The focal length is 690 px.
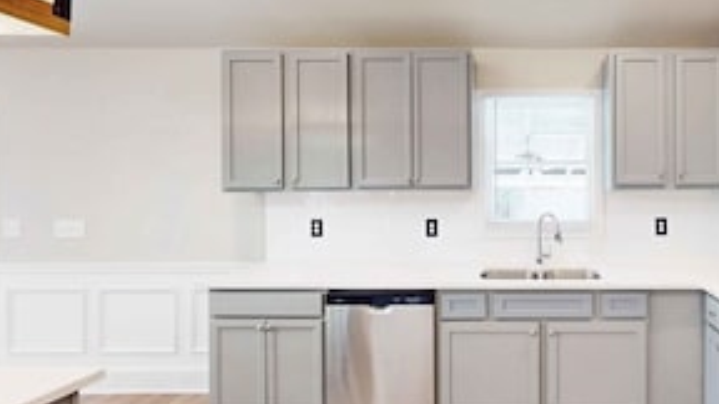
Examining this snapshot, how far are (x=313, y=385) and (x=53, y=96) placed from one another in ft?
8.77

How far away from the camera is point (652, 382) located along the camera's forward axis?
3.45 m

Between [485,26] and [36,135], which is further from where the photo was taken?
[36,135]

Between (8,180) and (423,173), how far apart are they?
279 centimetres

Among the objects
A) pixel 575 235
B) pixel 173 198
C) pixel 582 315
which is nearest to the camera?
pixel 582 315

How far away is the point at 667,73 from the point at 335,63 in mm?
1940

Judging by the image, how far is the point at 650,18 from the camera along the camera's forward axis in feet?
12.2

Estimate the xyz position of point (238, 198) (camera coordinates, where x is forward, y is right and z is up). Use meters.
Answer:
(4.81, -0.73, 0.03)

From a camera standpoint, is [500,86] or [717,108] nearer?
[717,108]

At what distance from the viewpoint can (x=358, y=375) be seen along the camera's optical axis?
3.82 metres

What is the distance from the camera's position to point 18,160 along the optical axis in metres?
5.15

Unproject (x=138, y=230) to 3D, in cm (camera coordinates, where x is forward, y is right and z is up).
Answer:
(498, -136, -18)

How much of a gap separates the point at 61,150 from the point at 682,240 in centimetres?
408

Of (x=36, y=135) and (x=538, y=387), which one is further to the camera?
(x=36, y=135)

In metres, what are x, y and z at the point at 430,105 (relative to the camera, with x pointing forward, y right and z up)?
(4.06, 0.44, 0.57)

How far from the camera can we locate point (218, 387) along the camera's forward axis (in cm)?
401

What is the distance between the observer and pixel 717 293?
9.90ft

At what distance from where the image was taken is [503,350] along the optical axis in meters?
3.66

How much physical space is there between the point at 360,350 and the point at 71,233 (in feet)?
7.58

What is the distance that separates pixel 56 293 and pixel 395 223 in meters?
2.28

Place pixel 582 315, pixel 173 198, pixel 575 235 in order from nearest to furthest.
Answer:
1. pixel 582 315
2. pixel 575 235
3. pixel 173 198

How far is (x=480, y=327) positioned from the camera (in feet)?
12.1

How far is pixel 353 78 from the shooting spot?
414cm
